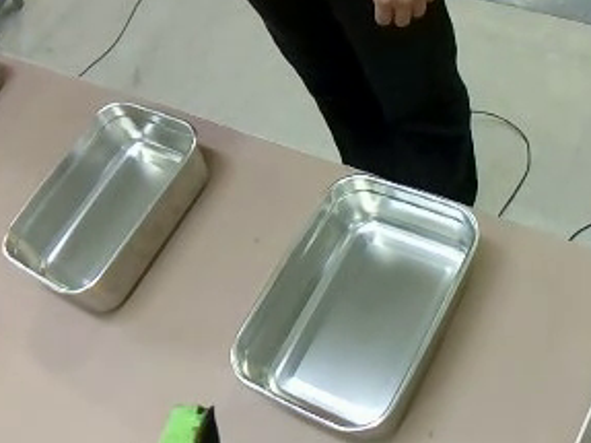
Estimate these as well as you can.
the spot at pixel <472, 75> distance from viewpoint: 1.832m
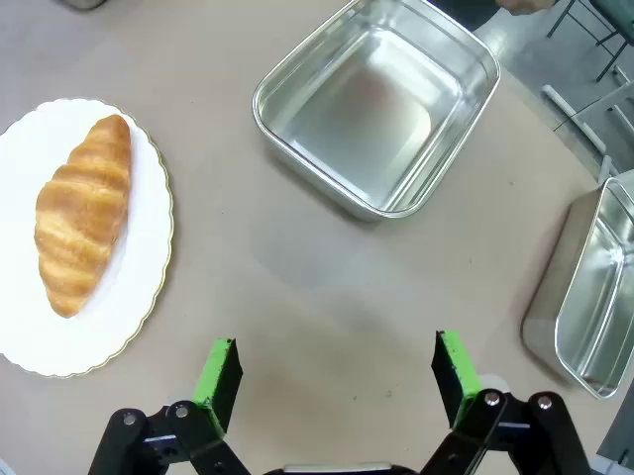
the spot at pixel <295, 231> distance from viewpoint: 0.254m
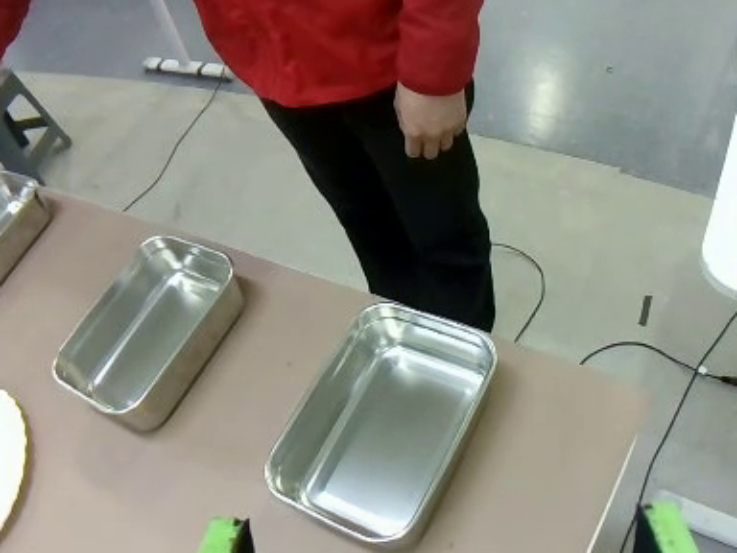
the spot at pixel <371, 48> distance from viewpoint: 0.792m
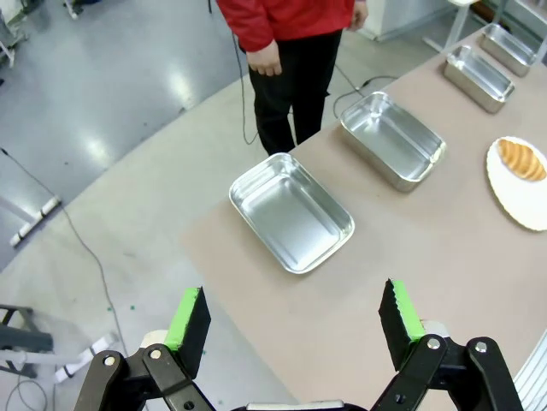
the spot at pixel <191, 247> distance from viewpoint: 0.512m
